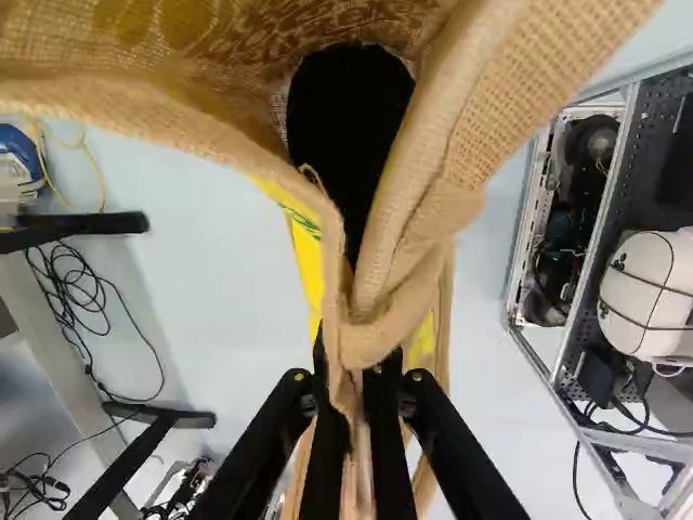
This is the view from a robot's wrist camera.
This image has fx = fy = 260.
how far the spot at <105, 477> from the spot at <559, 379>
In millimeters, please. 1387 mm.
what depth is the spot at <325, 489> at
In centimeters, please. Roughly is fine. 8 cm.
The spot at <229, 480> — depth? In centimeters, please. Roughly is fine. 8 cm.
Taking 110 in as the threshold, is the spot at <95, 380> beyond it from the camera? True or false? False.
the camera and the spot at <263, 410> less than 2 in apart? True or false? False.
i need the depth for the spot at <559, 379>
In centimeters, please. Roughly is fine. 47 cm.
